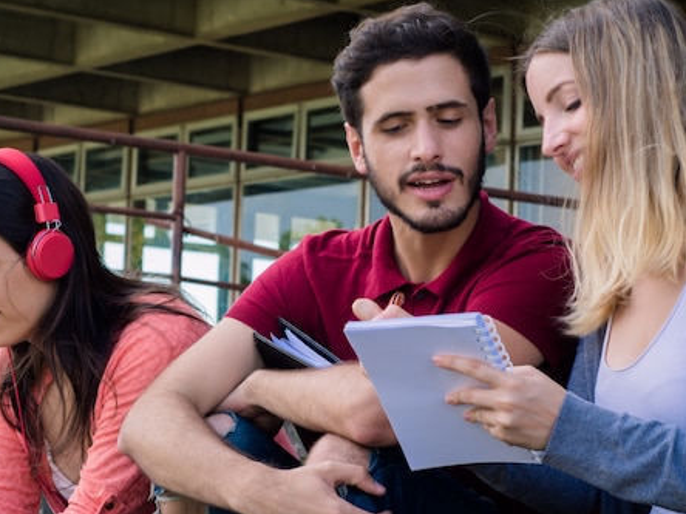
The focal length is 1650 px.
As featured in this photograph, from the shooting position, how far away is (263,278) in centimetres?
345

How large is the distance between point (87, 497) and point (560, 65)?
4.13ft

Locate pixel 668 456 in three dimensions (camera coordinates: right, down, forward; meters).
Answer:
(0.46, 0.28, 2.31)

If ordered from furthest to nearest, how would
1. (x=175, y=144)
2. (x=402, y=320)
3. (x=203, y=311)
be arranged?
(x=175, y=144) → (x=203, y=311) → (x=402, y=320)

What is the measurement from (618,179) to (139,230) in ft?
49.6

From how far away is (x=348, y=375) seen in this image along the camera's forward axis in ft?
9.40

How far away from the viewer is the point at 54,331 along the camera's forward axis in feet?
11.3

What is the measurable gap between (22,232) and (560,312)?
1123 millimetres

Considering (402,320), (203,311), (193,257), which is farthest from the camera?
(193,257)

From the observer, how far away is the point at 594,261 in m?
2.65

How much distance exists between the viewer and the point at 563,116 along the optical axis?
2.81 m

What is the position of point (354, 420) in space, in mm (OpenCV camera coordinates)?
(19, 272, 2738)

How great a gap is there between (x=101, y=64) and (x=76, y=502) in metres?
13.6

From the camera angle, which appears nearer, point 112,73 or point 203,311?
point 203,311

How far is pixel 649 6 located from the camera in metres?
2.67

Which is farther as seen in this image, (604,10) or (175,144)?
(175,144)

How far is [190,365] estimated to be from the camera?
10.7 feet

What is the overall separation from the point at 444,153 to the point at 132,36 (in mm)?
12761

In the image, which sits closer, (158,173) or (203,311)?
(203,311)

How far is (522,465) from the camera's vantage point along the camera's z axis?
2.78 metres

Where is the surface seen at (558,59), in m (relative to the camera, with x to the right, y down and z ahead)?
(0.36, -0.33, 2.80)

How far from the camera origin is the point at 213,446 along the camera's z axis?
291 centimetres

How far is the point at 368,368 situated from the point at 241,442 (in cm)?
57
